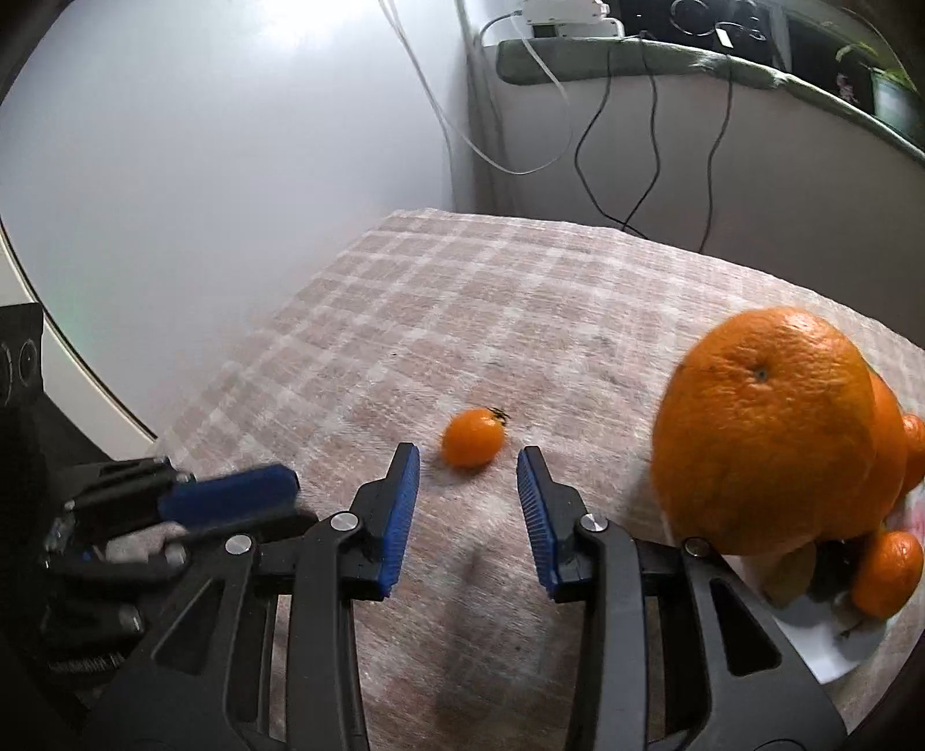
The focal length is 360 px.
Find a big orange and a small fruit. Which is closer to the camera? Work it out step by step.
Big orange: pixel (762, 438), depth ~ 5.3 cm
Small fruit: pixel (473, 437), depth ~ 14.8 cm
Depths: 5.3 < 14.8
Closer: big orange
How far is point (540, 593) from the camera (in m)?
0.11
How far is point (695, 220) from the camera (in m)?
0.43
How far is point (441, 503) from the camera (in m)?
0.14
